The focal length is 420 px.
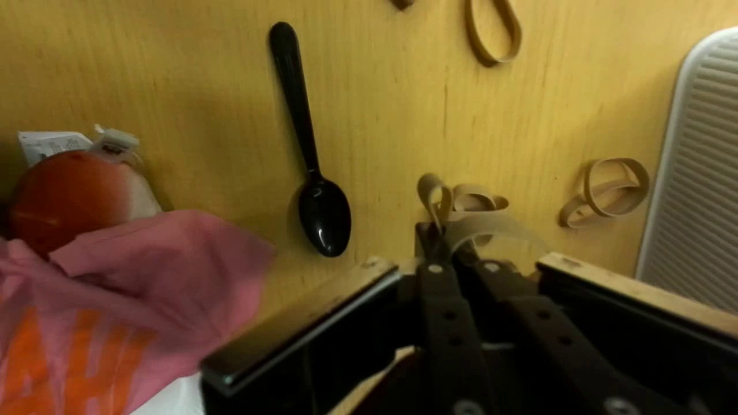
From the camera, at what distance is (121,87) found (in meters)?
0.26

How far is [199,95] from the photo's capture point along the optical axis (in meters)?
0.27

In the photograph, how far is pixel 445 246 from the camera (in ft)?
0.48

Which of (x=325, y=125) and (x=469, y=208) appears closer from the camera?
(x=325, y=125)

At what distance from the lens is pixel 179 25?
24.8 cm

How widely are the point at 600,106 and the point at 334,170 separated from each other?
183 millimetres

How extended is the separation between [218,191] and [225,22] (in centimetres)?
10.9

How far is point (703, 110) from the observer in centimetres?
26.2

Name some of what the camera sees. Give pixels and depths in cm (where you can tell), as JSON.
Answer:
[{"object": "white ribbed box", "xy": [697, 190], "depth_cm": 27.4}, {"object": "black spoon", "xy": [324, 215], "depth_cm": 29.1}, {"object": "wooden table", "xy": [380, 116], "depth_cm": 27.6}, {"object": "tan rubber band", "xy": [426, 185]}, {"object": "pink cloth", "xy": [179, 260], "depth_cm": 26.4}, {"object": "curled band", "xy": [472, 189]}]

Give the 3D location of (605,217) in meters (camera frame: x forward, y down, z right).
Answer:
(0.315, 0.007, 0.177)

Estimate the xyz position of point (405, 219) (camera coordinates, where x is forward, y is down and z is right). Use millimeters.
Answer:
(311, 9, 27)

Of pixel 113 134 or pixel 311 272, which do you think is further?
pixel 311 272

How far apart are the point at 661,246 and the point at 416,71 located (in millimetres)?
225

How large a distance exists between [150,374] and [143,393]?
2.0 centimetres

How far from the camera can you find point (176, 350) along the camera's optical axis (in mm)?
286

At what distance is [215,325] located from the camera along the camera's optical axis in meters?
0.30

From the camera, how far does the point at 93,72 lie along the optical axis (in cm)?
25.7

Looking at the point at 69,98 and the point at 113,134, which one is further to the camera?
the point at 69,98
